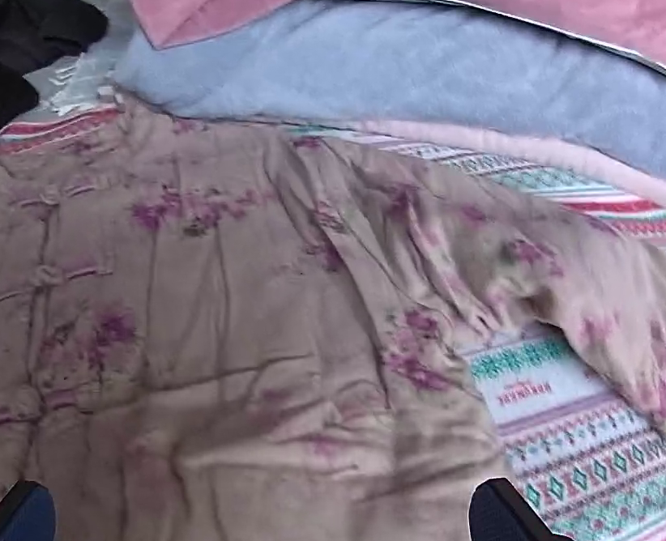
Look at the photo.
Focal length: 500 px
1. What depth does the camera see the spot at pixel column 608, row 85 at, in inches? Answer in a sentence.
Measured from the camera, the spot at pixel column 608, row 85 is 16.3 in away.
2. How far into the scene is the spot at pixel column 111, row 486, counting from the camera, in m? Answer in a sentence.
From where the picture was taken, the spot at pixel column 111, row 486 is about 0.220 m away.
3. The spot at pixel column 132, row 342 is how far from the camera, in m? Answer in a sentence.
In camera coordinates, the spot at pixel column 132, row 342 has a depth of 0.286 m.
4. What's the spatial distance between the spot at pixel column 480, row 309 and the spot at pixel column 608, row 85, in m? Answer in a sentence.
Measured point to point, the spot at pixel column 480, row 309 and the spot at pixel column 608, row 85 are 0.296 m apart.
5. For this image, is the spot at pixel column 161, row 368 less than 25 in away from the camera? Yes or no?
yes
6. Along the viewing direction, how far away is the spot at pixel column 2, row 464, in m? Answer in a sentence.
The camera is separated from the spot at pixel column 2, row 464 by 0.218 m.
